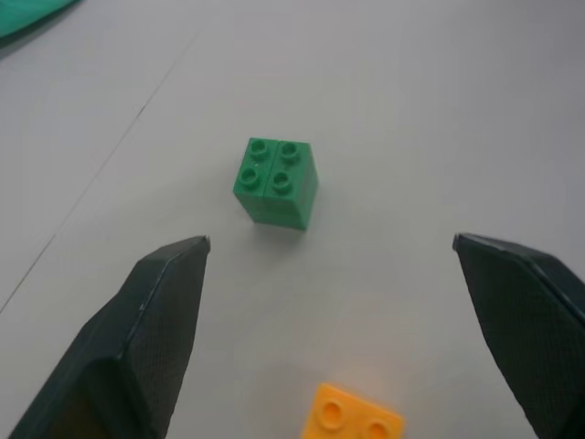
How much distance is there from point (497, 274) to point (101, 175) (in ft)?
0.91

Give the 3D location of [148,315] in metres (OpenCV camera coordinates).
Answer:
(-0.025, 0.017, 0.063)

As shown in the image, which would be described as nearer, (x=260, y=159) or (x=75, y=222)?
(x=260, y=159)

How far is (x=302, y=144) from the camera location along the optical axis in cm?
18.5

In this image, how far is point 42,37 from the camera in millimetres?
388

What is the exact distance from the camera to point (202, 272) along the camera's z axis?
3.86 inches

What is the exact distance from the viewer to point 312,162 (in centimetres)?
19.2

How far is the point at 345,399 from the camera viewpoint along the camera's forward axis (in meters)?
0.13

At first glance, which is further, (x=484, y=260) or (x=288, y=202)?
(x=288, y=202)

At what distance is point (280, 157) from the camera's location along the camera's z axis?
186 mm

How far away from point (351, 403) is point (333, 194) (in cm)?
11.1

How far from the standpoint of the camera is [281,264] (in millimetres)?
195

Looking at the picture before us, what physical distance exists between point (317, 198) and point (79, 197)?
18.8cm

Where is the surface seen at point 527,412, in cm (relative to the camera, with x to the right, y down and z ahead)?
(4.7, 3.8, 7.0)

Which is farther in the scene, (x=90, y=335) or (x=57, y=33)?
(x=57, y=33)

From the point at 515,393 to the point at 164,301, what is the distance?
0.07 m

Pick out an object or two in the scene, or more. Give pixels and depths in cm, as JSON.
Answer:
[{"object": "orange cube", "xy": [354, 415], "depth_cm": 12.8}]

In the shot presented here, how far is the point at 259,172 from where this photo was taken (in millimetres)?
181
